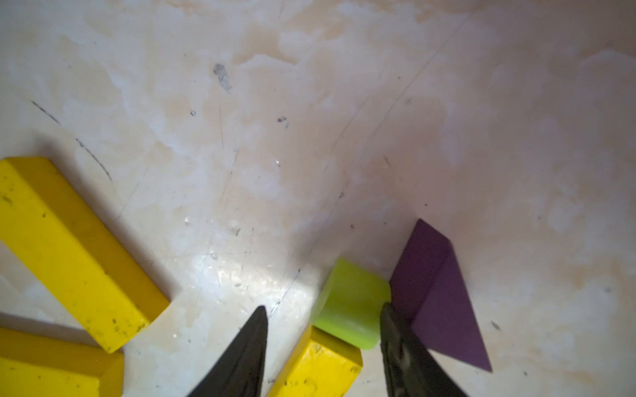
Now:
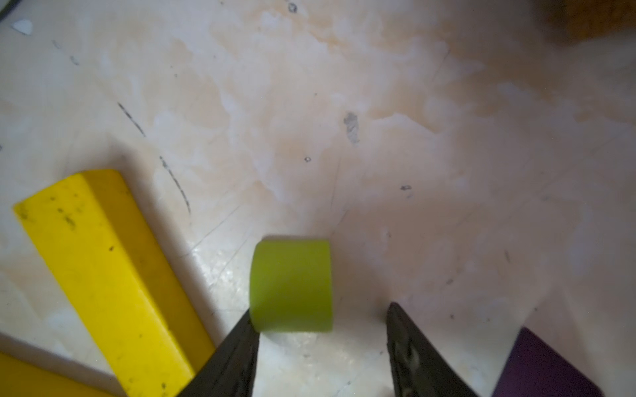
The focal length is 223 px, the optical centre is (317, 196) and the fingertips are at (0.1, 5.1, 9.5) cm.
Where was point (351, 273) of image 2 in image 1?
[255, 205]
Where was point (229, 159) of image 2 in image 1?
[130, 128]
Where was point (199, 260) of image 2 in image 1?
[129, 220]
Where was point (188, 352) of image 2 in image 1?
[130, 292]
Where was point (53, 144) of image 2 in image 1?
out of view
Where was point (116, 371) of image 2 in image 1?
[76, 315]
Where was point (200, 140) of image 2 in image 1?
[103, 117]
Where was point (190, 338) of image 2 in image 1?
[133, 283]
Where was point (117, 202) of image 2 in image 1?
[46, 181]
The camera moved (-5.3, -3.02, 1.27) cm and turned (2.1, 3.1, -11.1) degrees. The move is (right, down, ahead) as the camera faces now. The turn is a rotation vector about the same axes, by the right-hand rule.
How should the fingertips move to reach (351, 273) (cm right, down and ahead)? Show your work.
Same point in image 1: (255, 205)
Lens distortion: small
Without the rotation = (255, 205) rotated by (-2.1, -3.1, 11.1) degrees = (240, 200)
Parallax in x = 240 − 351 = -111 px
Pixels from centre = 240 − 317 = -77 px
Depth = (focal length × move right − pixels from centre × move ahead) / parallax = (223 × (-5.3) − (-77) × 1.27) / (-111) = (-1181.9 − (-97.79)) / (-111) = -1084.11 / (-111) = 9.8 cm
Right of the camera ≈ 1.5 cm
Down from the camera ≈ 3.1 cm
From the fingertips = (right, down, depth) − fingertips = (1.5, 3.1, 9.8) − (0.1, 5.1, 9.5) = (1.4, -2.0, 0.3) cm
Between the fingers? maybe
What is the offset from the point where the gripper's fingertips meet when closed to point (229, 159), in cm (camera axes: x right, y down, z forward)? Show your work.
Same point in image 1: (130, 128)
Lens distortion: small
Without the rotation = (130, 128) rotated by (-2.1, -3.1, 11.1) degrees = (128, 97)
Parallax in x = 128 − 229 = -101 px
Pixels from centre = 128 − 317 = -189 px
Depth = (focal length × move right − pixels from centre × move ahead) / parallax = (223 × (-5.3) − (-189) × 1.27) / (-101) = (-1181.9 − (-240.03)) / (-101) = -941.87 / (-101) = 9.3 cm
Right of the camera = (x − centre x) × depth / focal length = (229 − 317) × 9.3 / 223 = -3.7 cm
Down from the camera = (y − centre y) × depth / focal length = (159 − 196) × 9.3 / 223 = -1.5 cm
From the fingertips = (right, down, depth) − fingertips = (-3.7, -1.5, 9.3) − (0.1, 5.1, 9.5) = (-3.8, -6.6, -0.2) cm
Between the fingers? no
